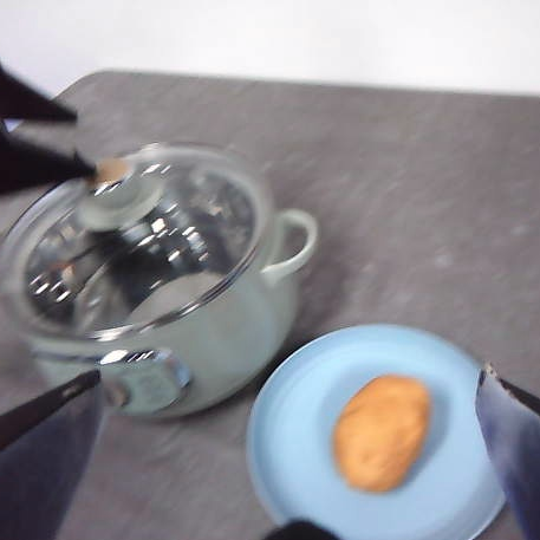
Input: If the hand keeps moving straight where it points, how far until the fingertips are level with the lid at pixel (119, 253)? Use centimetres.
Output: 39.6 cm
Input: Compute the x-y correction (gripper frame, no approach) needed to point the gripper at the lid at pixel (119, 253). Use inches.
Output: left by 6.8 in, down by 3.7 in
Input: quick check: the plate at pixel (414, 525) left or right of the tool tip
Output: right
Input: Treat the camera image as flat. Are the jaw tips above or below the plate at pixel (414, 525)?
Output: above
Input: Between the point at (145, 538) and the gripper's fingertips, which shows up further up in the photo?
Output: the gripper's fingertips
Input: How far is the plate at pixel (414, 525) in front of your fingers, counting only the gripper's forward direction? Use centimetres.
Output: 17.7 cm
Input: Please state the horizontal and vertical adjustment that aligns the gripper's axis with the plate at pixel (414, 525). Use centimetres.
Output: right by 8.7 cm, down by 22.7 cm
